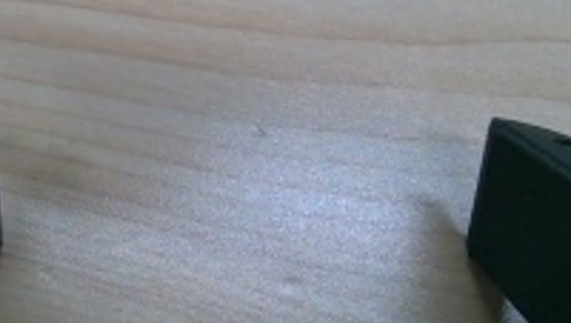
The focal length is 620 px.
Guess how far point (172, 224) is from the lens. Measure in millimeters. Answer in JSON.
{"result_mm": 102}
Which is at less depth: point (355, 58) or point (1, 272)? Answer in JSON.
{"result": "point (1, 272)"}
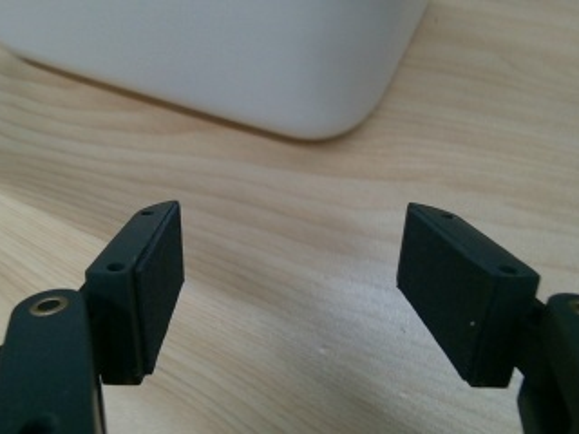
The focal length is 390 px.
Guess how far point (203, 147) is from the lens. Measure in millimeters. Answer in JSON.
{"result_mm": 192}
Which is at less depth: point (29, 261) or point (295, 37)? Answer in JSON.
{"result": "point (295, 37)"}
